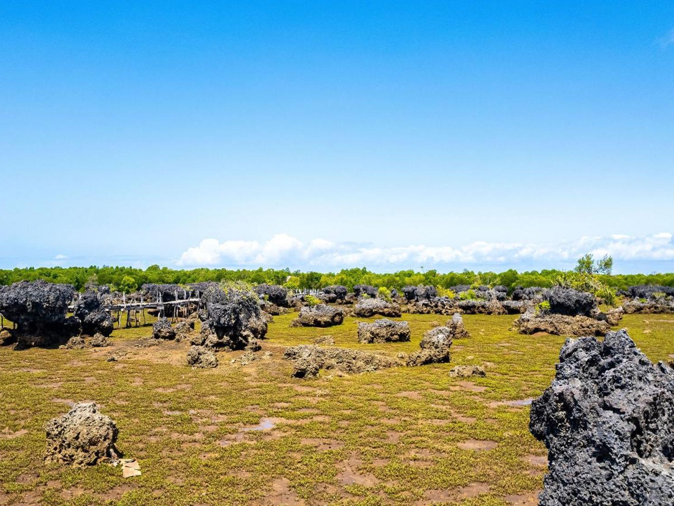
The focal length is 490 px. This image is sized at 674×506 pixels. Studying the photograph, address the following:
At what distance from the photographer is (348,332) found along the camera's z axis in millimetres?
37669

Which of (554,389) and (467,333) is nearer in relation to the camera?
(554,389)

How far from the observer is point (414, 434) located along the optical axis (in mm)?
14220

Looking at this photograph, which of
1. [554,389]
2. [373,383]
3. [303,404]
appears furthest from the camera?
[373,383]

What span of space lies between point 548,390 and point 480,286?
66379 millimetres

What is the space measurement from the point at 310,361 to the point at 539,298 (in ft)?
139

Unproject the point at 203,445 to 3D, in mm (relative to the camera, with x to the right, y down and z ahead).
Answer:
(-3652, 5237, 12950)

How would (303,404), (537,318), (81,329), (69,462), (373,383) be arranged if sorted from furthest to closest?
(537,318) → (81,329) → (373,383) → (303,404) → (69,462)

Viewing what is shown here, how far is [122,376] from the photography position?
21041mm

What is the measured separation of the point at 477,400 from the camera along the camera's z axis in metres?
18.1

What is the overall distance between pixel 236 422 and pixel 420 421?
5.77 metres

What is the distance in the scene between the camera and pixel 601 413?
292 inches

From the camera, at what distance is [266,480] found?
10.8m

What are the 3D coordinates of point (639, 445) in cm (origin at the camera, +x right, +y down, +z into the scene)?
(416, 267, 715)

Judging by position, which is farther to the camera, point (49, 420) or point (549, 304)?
point (549, 304)

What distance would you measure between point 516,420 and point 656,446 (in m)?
8.98

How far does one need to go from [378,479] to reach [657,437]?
5.91m

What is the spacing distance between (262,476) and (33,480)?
5.13 meters

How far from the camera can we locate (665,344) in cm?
3199

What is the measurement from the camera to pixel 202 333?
28.7m

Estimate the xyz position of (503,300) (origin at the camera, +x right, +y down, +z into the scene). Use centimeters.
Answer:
(2093, 602, 6391)

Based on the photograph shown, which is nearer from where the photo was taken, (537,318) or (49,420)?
(49,420)

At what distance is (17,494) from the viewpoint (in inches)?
378
